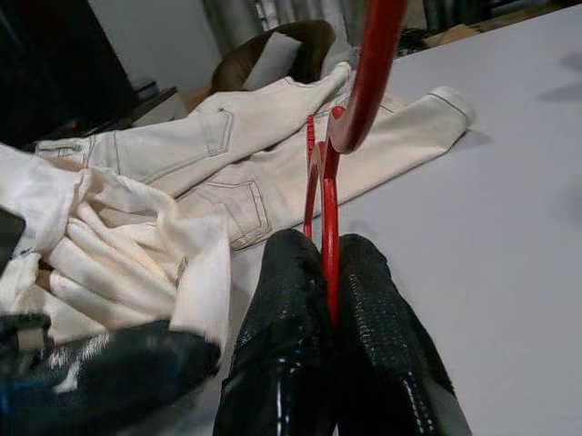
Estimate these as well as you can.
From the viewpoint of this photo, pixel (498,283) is 19.1 cm away.
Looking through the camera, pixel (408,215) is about 26.3 cm away.
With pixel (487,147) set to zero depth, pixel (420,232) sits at -5.8 cm.
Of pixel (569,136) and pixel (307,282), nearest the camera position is pixel (307,282).
